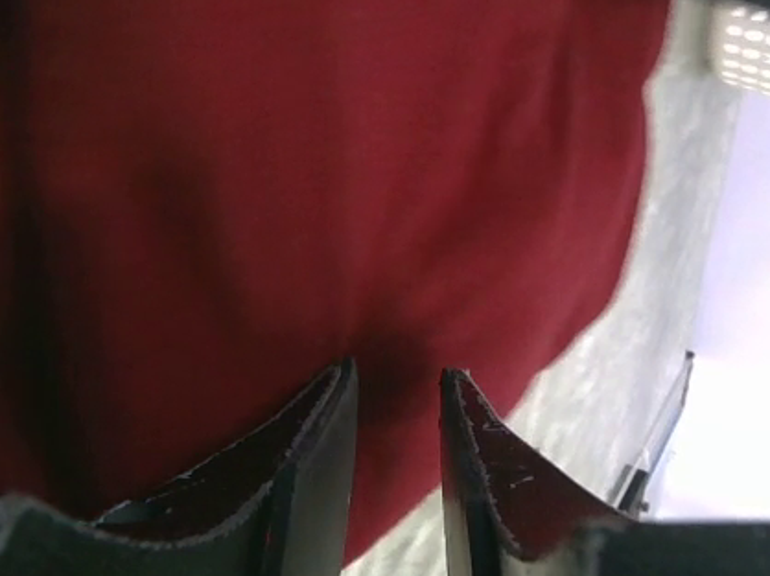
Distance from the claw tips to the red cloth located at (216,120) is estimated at 2.5 inches.
